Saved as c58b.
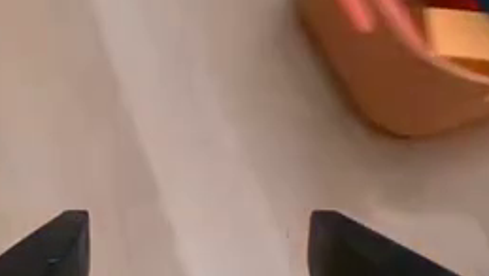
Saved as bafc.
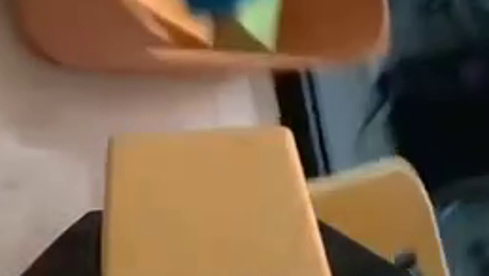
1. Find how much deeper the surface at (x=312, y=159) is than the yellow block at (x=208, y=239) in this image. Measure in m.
0.305
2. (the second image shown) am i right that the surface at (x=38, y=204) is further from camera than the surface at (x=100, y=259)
Yes
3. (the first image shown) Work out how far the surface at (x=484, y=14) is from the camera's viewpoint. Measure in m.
0.332
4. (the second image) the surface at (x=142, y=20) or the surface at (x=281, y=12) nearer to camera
surface at (x=142, y=20)
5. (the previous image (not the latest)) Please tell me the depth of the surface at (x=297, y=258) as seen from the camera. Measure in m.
0.287
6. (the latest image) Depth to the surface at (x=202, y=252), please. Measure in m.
0.083
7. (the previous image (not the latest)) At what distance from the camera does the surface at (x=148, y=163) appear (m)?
0.293
